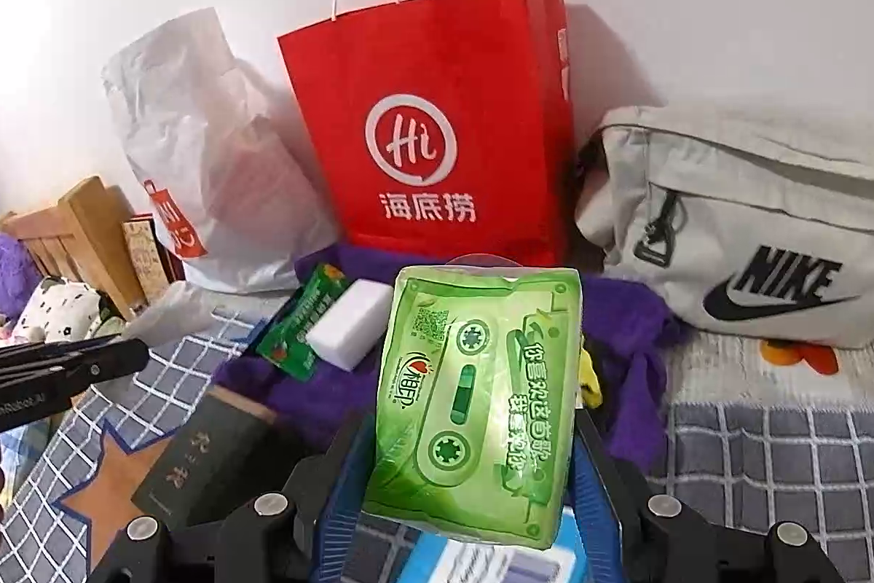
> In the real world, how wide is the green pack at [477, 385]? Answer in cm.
approx. 4.8cm
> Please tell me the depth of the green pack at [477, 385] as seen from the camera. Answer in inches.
approx. 4.1in
